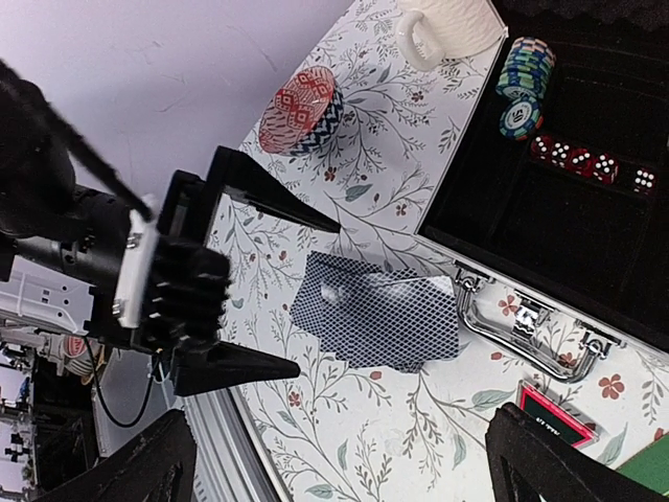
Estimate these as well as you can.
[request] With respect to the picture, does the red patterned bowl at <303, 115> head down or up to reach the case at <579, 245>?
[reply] Down.
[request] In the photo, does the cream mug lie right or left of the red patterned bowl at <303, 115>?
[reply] Right.
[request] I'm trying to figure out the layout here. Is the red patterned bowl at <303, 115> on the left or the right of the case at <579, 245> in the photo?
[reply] Left.
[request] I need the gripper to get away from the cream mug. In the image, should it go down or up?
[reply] Down.
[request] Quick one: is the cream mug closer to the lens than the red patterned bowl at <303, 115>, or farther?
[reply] Closer.
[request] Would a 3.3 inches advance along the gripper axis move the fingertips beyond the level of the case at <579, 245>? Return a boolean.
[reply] False
